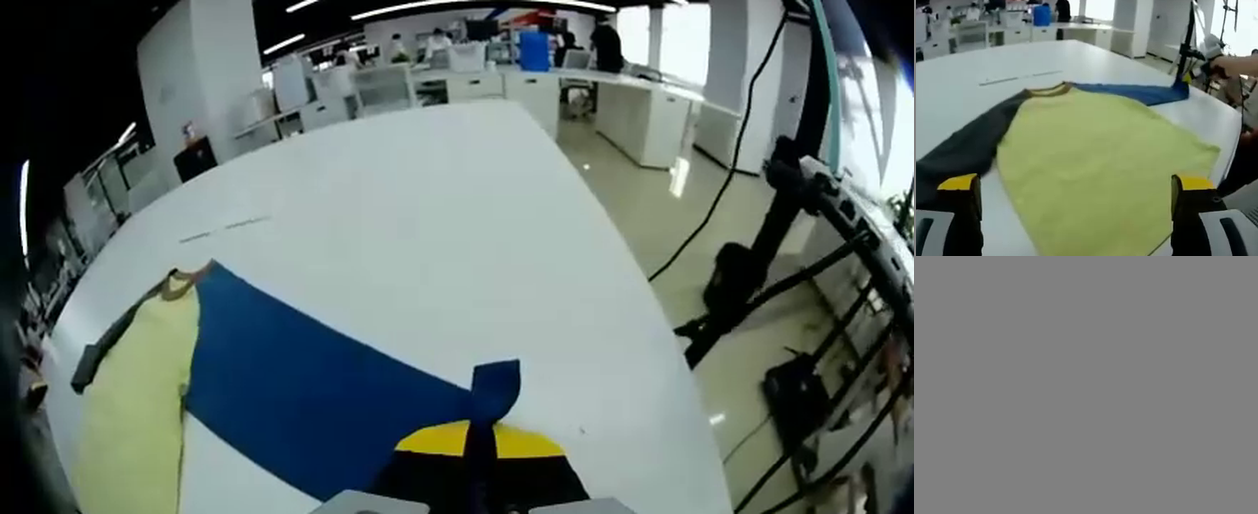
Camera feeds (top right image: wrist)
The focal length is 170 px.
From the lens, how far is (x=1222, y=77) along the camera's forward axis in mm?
394

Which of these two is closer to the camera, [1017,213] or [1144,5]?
[1017,213]

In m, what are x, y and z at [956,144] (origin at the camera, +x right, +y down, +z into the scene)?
(-0.227, 0.037, 0.245)

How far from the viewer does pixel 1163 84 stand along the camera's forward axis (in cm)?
60.2

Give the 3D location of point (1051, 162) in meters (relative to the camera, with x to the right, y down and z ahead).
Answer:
(-0.053, 0.053, 0.256)

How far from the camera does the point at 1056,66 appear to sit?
626mm

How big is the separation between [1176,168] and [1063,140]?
0.202 m

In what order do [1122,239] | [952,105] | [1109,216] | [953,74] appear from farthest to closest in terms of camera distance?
[953,74] > [952,105] > [1109,216] > [1122,239]

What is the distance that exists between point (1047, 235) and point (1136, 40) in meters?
4.585

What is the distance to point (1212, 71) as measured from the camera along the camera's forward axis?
0.405 m

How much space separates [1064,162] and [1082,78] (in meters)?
0.364

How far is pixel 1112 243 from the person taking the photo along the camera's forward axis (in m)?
0.167

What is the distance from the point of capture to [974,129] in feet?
0.927

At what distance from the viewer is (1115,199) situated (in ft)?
0.713

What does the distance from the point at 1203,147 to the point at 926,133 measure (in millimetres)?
582

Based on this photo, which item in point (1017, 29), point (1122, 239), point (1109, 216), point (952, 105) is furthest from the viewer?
point (1017, 29)

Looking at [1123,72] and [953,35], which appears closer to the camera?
[1123,72]

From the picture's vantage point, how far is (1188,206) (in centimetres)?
7.2

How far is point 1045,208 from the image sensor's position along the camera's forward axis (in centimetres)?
19.5

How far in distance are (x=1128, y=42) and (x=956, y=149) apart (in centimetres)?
437.2

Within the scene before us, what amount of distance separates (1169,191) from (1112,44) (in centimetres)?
453.4

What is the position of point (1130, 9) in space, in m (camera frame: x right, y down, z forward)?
(1.159, -2.888, 3.502)

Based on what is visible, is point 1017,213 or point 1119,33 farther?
point 1119,33
